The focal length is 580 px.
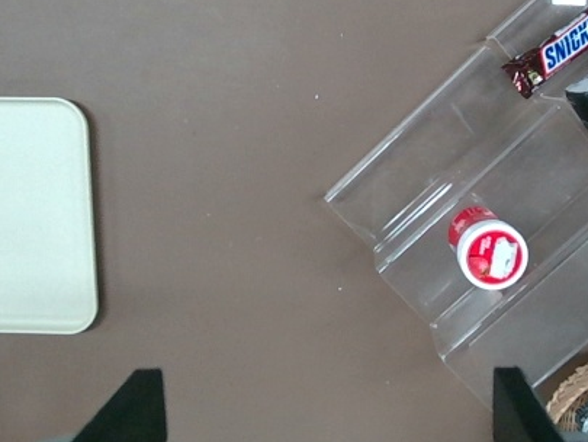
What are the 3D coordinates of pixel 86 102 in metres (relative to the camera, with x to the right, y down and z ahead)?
(-0.215, -0.125, 0.630)

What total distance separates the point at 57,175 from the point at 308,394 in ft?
1.18

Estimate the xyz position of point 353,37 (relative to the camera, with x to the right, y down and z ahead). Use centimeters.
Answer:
(6.0, -18.7, 57.2)

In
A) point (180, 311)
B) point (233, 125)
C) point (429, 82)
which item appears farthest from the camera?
point (180, 311)

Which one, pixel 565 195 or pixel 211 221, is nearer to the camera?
pixel 565 195

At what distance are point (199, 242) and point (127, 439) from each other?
52.2 centimetres

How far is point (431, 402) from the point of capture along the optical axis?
64.5cm

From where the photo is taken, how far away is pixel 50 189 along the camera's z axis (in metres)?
0.66

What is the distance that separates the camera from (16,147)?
65.0 cm

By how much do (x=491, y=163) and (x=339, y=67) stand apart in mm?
186

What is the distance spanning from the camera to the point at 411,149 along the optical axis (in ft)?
1.92

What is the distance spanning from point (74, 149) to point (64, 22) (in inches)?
5.11

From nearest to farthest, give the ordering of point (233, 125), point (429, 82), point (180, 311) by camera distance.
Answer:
point (429, 82), point (233, 125), point (180, 311)

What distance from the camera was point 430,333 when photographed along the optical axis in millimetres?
629

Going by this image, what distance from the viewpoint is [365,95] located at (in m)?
0.58

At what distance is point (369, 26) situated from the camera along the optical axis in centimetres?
56.7

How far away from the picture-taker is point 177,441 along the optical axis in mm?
701

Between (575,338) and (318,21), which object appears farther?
(318,21)

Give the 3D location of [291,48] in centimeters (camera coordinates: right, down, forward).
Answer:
(-0.3, -17.7, 58.4)

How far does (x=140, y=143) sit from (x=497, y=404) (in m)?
0.55

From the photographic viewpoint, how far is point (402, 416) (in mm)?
654

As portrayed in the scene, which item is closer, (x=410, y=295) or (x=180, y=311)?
(x=410, y=295)

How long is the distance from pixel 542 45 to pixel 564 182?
0.16 meters
